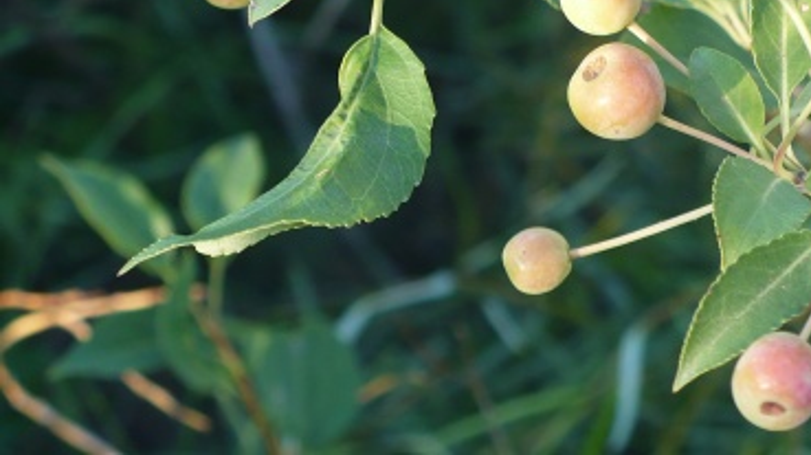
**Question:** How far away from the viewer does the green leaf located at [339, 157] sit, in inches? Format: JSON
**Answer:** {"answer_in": 11.2}

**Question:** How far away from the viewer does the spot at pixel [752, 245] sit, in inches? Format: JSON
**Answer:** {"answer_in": 10.5}

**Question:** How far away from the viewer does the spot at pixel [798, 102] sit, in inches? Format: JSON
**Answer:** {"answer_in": 11.4}

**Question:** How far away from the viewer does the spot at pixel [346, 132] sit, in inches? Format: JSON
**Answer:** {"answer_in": 11.5}

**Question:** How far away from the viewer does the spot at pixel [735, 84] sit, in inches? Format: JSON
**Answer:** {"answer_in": 11.3}

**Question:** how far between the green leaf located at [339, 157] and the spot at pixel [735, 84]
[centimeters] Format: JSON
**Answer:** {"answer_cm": 5.1}

